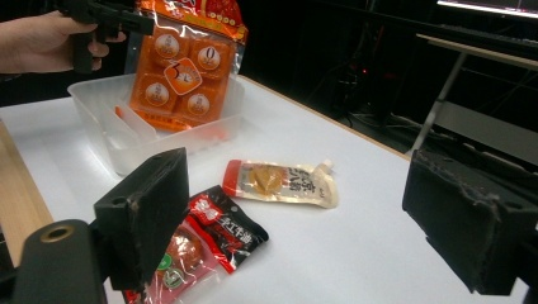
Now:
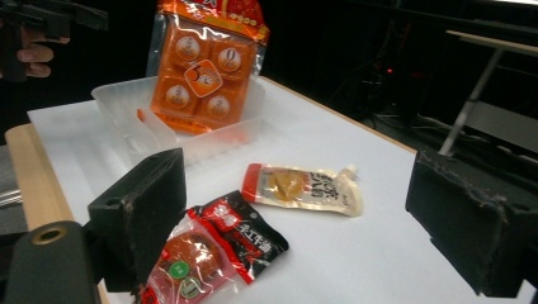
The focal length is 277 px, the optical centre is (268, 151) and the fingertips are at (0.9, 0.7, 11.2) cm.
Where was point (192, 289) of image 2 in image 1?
[175, 279]
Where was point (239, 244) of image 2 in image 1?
[220, 236]
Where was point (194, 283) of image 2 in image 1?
[177, 274]
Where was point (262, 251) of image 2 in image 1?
[242, 242]
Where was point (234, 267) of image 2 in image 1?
[216, 258]
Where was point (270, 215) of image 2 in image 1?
[250, 209]
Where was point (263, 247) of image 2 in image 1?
[244, 238]
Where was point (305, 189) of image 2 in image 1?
[283, 183]
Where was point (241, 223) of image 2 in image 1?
[222, 216]
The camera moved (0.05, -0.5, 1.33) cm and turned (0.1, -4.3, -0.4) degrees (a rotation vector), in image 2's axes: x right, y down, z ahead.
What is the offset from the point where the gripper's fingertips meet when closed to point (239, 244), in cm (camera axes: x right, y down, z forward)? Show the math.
Match in image 1: (220, 236)
Lens distortion: small
Without the rotation = (220, 236) rotated by (-0.1, 4.3, 0.4) degrees = (241, 235)
Shift in y = 235 - 244 = -9 px, too small to triangulate
Depth ~ 29.4 cm
Right of the camera = (x - centre x) * depth / focal length = (239 - 268) * 29.4 / 277 = -3.1 cm
Down from the camera = (y - centre y) * depth / focal length = (244 - 151) * 29.4 / 277 = 9.9 cm
Offset = (right, down, depth) - fingertips = (-3.1, 9.9, 29.4) - (0.9, 0.7, 11.2) = (-4.0, 9.2, 18.2) cm
If I closed now, would that point be between the fingertips? no
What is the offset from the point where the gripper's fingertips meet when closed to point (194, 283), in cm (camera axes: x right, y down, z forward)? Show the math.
Match in image 1: (177, 274)
Lens distortion: small, but the shift is too small to rely on once the turn is undone
Depth ~ 24.9 cm
Right of the camera = (x - centre x) * depth / focal length = (194 - 268) * 24.9 / 277 = -6.7 cm
Down from the camera = (y - centre y) * depth / focal length = (283 - 151) * 24.9 / 277 = 11.9 cm
Offset = (right, down, depth) - fingertips = (-6.7, 11.9, 24.9) - (0.9, 0.7, 11.2) = (-7.6, 11.2, 13.7) cm
If I closed now, would that point be between the fingertips? no
